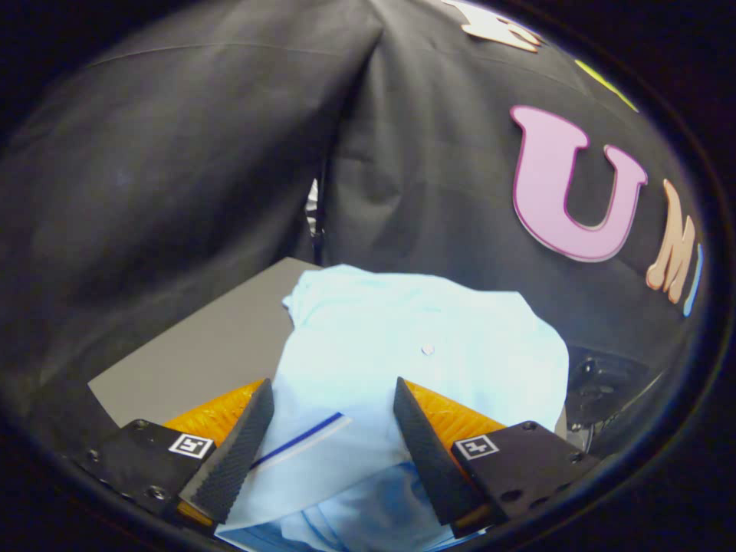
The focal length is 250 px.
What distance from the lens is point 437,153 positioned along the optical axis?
409mm

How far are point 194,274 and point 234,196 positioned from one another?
13.3cm

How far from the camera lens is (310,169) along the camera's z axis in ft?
1.298

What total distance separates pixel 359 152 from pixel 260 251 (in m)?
0.282

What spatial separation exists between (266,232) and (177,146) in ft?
0.715

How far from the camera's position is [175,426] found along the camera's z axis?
62mm

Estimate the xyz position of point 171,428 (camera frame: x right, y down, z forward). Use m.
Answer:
(-0.079, 0.072, 0.059)

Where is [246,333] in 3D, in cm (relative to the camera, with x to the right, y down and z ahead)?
(-10.5, 5.7, 19.5)

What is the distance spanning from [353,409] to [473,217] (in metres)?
0.442

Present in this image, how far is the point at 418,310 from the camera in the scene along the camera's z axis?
0.749 feet

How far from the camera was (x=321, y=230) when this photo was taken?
0.536 meters

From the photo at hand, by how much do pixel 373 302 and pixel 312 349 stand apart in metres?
0.080

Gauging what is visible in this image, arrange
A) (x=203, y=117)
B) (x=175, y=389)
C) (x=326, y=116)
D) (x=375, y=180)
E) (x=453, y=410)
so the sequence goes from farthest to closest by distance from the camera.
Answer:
(x=375, y=180) → (x=326, y=116) → (x=203, y=117) → (x=175, y=389) → (x=453, y=410)

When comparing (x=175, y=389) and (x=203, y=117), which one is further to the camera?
(x=203, y=117)

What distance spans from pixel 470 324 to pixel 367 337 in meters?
0.101

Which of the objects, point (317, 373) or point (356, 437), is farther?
point (317, 373)

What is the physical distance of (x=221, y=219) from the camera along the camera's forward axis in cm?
28.8

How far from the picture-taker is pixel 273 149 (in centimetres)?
29.7

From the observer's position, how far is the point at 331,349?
6.91 inches

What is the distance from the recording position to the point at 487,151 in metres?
0.374

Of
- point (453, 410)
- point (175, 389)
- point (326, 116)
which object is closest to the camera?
point (453, 410)

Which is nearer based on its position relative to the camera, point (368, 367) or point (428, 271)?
point (368, 367)

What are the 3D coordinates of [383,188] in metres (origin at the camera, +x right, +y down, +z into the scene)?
(0.033, -0.195, 0.461)
